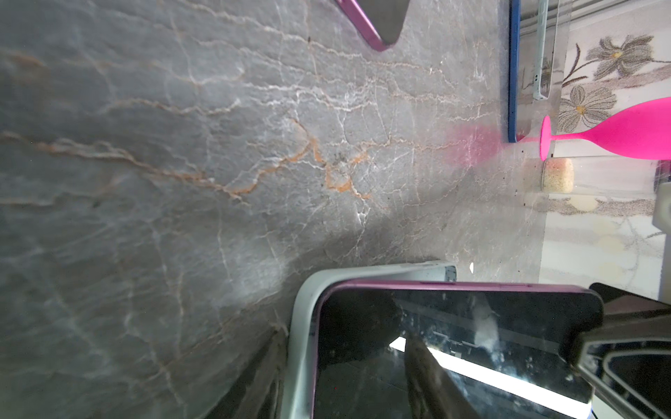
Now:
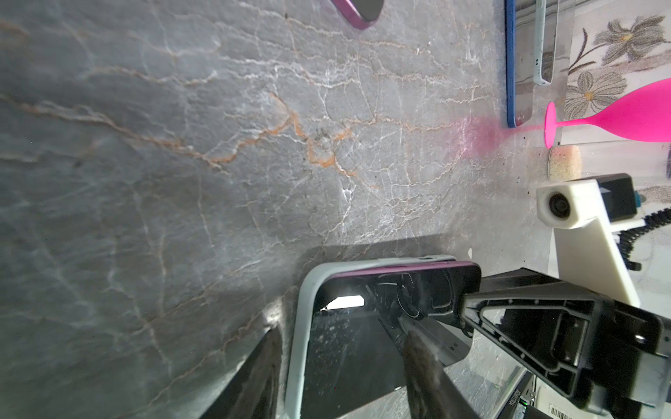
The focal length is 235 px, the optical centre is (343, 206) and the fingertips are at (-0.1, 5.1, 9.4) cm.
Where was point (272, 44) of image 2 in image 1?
[294, 69]
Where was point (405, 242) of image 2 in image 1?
[414, 261]
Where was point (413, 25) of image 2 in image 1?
[428, 45]
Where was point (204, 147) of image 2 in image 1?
[225, 179]
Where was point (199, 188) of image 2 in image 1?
[219, 221]
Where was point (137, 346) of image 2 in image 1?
[152, 391]
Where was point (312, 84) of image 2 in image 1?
[331, 108]
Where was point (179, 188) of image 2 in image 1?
[199, 223]
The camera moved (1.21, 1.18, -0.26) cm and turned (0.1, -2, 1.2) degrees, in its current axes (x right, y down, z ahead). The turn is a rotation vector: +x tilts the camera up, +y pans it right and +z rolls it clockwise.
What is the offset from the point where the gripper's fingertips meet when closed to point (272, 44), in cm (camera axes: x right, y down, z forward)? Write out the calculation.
Match in image 1: (294, 69)
Lens distortion: small
With the camera's turn undone = (294, 69) rotated by (-0.1, 2, -1.2) degrees = (300, 71)
Shift in x = 300 - 272 = 28 px
Pixels from centre = 300 - 343 = -43 px
Depth = (focal length × move right - pixels from centre × move ahead) / shift = (235 × 1.21 - (-43) × (-0.26)) / 28 = (284.35 - 11.18) / 28 = 273.17 / 28 = 9.8 cm
Right of the camera ≈ -3.0 cm
Down from the camera ≈ -6.3 cm
From the fingertips = (right, down, depth) - fingertips = (-3.0, -6.3, 9.8) - (-0.1, 5.1, 9.4) = (-2.9, -11.4, 0.4) cm
Between the fingers? no
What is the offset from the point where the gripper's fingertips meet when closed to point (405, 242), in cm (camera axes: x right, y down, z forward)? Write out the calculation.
Match in image 1: (414, 261)
Lens distortion: small
With the camera's turn undone = (414, 261) rotated by (-0.1, 2, -1.2) degrees = (424, 260)
Shift in x = 424 - 405 = 19 px
Pixels from centre = 424 - 343 = 81 px
Depth = (focal length × move right - pixels from centre × move ahead) / shift = (235 × 1.21 - 81 × (-0.26)) / 19 = (284.35 - (-21.06)) / 19 = 305.41 / 19 = 16.1 cm
Right of the camera ≈ 4.3 cm
Down from the camera ≈ 2.3 cm
From the fingertips = (right, down, depth) - fingertips = (4.3, 2.3, 16.1) - (-0.1, 5.1, 9.4) = (4.4, -2.8, 6.7) cm
Between the fingers? no
